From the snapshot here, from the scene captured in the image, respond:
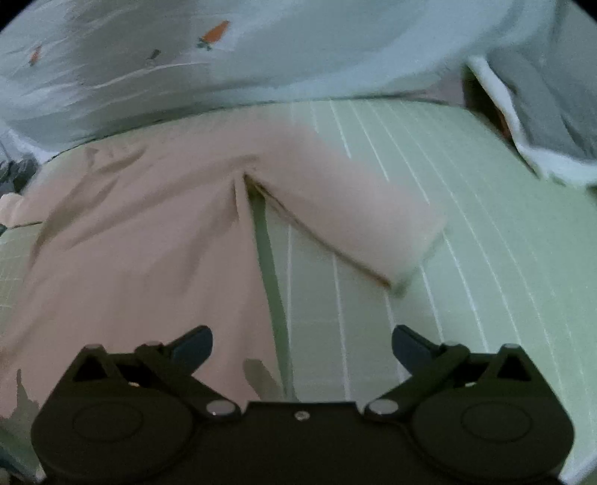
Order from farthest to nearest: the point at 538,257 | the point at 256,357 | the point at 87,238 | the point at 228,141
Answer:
the point at 228,141 > the point at 87,238 > the point at 538,257 > the point at 256,357

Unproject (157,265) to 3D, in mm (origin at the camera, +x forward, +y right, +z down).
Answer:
(246, -144, 6)

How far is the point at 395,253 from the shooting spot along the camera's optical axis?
0.24m

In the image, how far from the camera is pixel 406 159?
1.126 feet

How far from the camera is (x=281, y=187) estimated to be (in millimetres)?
303

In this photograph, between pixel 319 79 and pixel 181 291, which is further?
pixel 319 79

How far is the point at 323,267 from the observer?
24.1cm

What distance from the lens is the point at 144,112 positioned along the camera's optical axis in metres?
0.45

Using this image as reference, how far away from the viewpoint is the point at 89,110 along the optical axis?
0.40 m

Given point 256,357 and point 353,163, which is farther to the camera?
point 353,163

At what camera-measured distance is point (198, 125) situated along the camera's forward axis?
454mm

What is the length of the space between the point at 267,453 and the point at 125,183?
1.437 ft

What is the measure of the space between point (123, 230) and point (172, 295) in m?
0.14

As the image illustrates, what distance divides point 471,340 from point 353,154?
10.75 inches

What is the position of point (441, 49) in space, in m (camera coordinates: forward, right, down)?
(0.382, 0.271, -0.415)

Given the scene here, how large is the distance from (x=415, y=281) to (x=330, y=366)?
0.330 feet

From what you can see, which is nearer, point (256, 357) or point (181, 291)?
point (256, 357)

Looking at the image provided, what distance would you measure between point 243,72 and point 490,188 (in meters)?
0.45

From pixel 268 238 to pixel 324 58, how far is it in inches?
15.03

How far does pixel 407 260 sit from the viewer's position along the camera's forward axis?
0.775ft

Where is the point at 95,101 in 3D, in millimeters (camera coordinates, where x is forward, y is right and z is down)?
(382, -432, -327)

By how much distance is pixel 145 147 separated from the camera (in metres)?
0.42

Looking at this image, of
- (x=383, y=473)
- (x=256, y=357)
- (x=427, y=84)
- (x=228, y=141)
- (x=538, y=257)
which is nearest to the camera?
(x=383, y=473)
